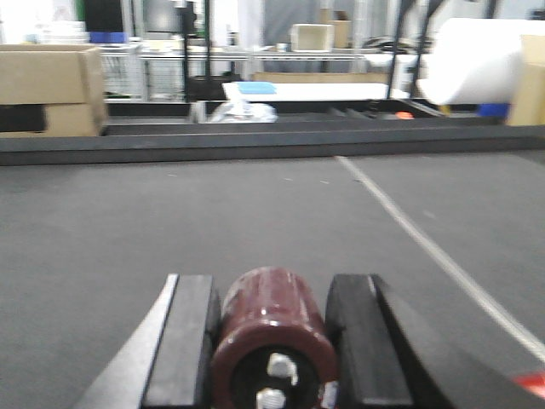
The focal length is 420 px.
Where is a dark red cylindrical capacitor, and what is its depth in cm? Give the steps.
Position in the image: (275, 358)
Opposite edges: (220, 338), (326, 338)
Size in pixels = 326 − 220 = 106 px
Actual size ≈ 2.3 cm
Distance = focal length × actual size / size in pixels = 420 × 2.3 / 106 = 9.1 cm
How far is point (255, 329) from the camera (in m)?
0.09
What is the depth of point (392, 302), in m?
0.10
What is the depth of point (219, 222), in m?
0.84
